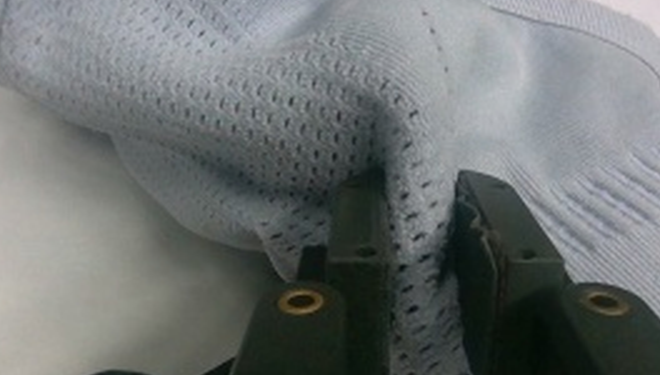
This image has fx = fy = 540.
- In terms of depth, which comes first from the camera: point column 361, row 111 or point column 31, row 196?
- point column 361, row 111
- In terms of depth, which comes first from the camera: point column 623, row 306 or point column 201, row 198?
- point column 623, row 306
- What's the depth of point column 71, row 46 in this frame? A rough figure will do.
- 11 centimeters
